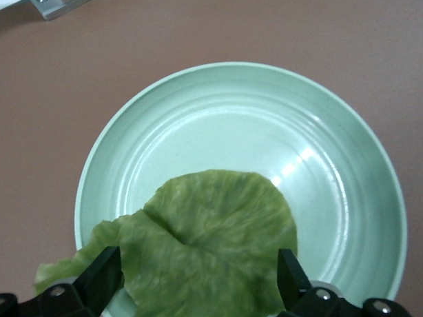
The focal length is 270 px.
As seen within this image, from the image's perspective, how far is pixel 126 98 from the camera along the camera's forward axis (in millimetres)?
220

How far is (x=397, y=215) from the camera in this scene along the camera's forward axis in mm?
160

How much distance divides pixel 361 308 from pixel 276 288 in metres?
0.059

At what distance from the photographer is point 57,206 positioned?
187 millimetres

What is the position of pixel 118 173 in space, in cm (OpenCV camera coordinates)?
(-6.4, 1.0, 18.3)

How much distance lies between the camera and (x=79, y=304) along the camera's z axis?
0.095 meters

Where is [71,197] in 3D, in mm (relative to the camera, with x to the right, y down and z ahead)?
(-99, 28, 189)

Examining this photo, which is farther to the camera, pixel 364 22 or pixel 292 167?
pixel 364 22

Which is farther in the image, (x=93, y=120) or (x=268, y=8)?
(x=268, y=8)

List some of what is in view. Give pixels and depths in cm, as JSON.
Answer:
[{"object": "lettuce", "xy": [204, 247], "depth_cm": 16.2}]

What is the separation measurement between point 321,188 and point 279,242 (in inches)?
1.97

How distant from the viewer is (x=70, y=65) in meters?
0.232

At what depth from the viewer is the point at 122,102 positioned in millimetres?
218

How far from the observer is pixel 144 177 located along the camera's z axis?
18.7 cm

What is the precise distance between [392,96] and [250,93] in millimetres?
121

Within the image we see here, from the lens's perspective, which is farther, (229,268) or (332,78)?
(332,78)

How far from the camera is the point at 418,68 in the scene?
228mm

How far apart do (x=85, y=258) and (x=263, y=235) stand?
103 mm
